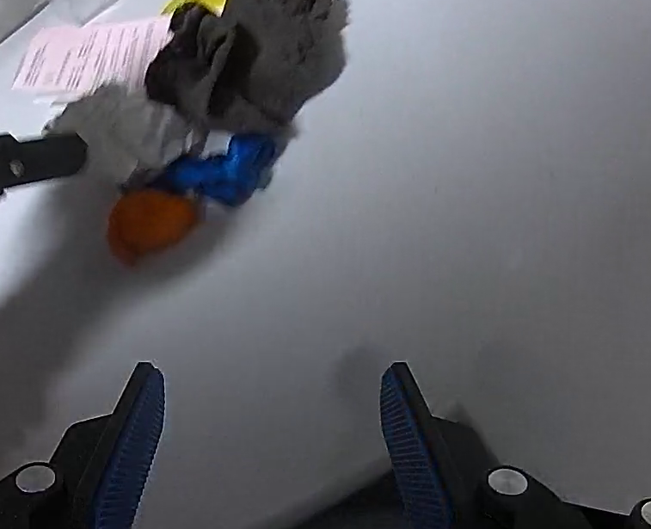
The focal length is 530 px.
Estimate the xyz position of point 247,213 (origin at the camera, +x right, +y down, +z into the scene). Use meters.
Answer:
(-0.036, -0.023, 0.242)

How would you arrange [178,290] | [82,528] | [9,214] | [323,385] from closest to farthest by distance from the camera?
[82,528], [323,385], [178,290], [9,214]

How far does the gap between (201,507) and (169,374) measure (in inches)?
2.34

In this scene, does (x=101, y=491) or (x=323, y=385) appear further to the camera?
(x=323, y=385)

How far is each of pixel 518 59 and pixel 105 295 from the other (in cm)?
23.7

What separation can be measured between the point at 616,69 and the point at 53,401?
31.8cm

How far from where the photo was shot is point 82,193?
288 millimetres

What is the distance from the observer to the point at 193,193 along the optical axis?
0.249 metres

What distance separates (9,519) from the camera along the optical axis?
0.201 feet

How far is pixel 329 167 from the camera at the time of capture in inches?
9.44

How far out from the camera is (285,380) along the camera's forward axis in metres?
0.199

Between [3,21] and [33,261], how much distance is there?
1.142 feet

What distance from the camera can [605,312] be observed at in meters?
0.173

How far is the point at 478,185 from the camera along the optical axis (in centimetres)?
21.2

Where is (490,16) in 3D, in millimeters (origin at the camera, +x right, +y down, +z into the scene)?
(93, -133, 256)

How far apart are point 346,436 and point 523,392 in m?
0.064

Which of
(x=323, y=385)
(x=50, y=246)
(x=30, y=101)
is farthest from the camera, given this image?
(x=30, y=101)

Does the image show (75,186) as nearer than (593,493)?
No

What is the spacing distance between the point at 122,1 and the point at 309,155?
0.954 ft

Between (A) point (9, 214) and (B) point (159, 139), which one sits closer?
(B) point (159, 139)

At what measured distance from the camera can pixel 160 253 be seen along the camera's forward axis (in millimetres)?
247

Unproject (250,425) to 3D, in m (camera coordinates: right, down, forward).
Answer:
(-0.028, 0.062, 0.194)

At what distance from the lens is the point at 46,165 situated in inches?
7.11
